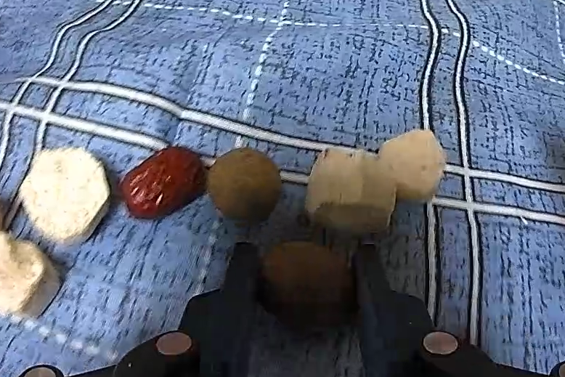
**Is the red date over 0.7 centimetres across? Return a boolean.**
True

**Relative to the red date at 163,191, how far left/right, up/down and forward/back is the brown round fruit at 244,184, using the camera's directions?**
2.4 centimetres to the right, 0.2 centimetres up, 0.0 centimetres forward.

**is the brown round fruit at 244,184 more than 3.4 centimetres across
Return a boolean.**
False

